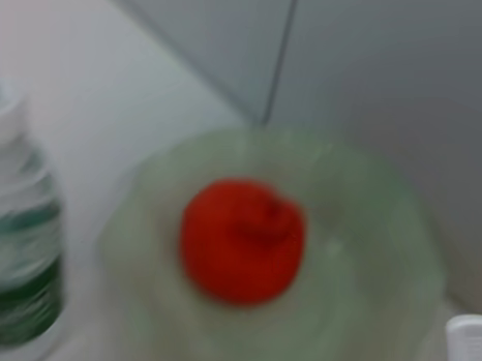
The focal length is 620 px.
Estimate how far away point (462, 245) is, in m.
0.439
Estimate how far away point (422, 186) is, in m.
0.445
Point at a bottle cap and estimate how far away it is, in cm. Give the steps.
Pixel: (5, 106)
Edge pixels: (5, 80), (5, 145)
Span in the image = 145 - 80 = 65 px
Real span ≈ 3.0 cm
Depth = focal length * real span / span in the image = 620 * 3.0 / 65 = 28.6 cm
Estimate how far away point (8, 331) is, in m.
0.327
